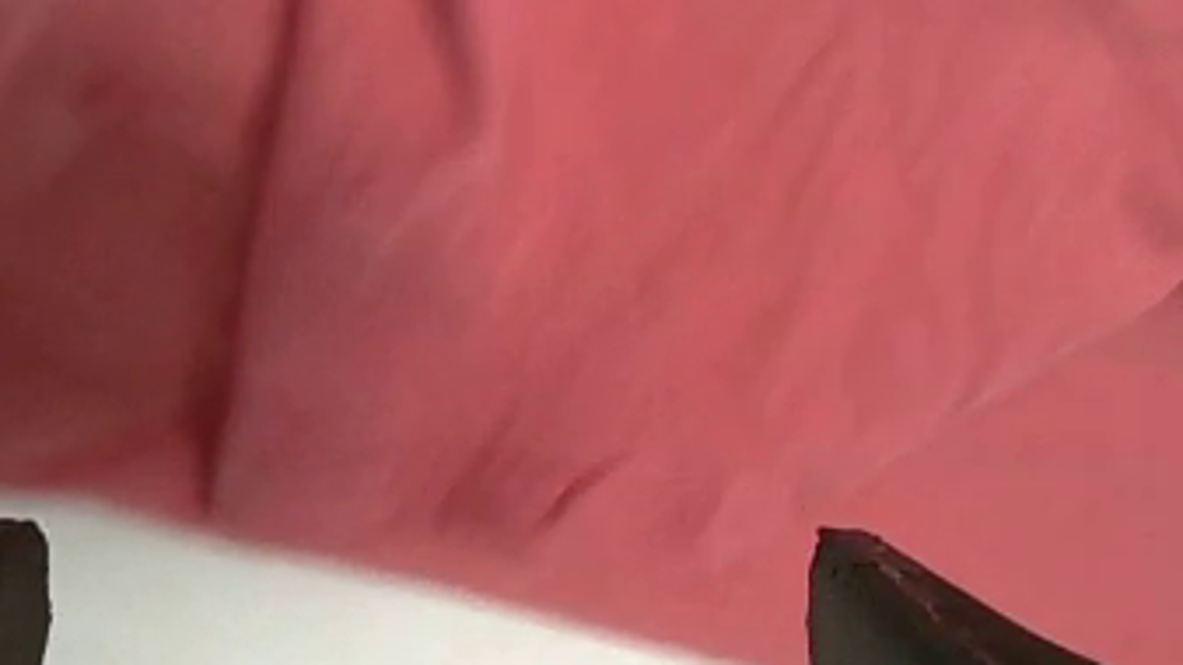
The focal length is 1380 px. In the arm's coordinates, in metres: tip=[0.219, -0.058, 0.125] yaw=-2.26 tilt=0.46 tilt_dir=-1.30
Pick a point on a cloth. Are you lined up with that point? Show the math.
Cloth: pixel (547, 82)
Spot straight below the gripper: (269, 190)
Offset right in the image ≈ 0.051 m
Offset up in the image ≈ 0.016 m
Image right, in the arm's axes = (cos(yaw), sin(yaw)) = (cos(-2.26), sin(-2.26)) = (-0.636, -0.772)
Image up, in the arm's axes = (-sin(yaw), cos(yaw)) = (0.772, -0.636)
Move = offset right · image right + offset up · image up = 0.051 · (-0.636, -0.772) + 0.016 · (0.772, -0.636) = (-0.020, -0.050) m
Target = tip + move = (0.219, -0.058) + (-0.020, -0.050) = (0.199, -0.108) m
Distance to move = √((-0.020)² + (-0.050)²) = 0.054 m
Lined up (within 0.02 m)? 0.054 ≥ 0.02, so no
